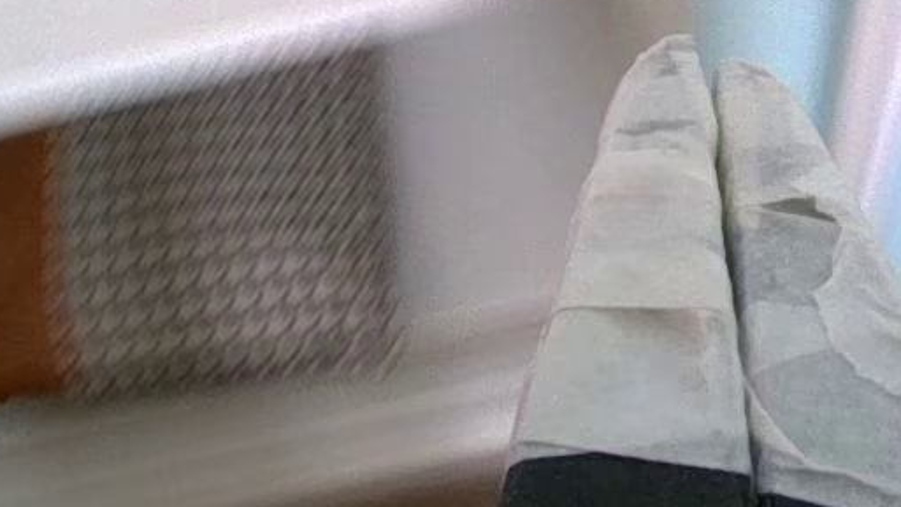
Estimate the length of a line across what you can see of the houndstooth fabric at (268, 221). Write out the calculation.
Real span ≈ 23.9 cm
Opposite edges: (57, 244), (388, 208)
Span in the image = √((388 − 57)² + (244 − 208)²) = 333 px
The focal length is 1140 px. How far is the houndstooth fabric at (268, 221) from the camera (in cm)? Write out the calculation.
Distance from the camera = focal length × real span / span in the image = 1140 × 23.9 / 333 = 81.8 cm
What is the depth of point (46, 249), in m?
0.82
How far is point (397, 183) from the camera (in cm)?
92.7
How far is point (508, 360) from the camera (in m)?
0.87
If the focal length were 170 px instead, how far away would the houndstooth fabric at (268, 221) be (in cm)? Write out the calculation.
Distance from the camera = focal length × real span / span in the image = 170 × 23.9 / 333 = 12.2 cm
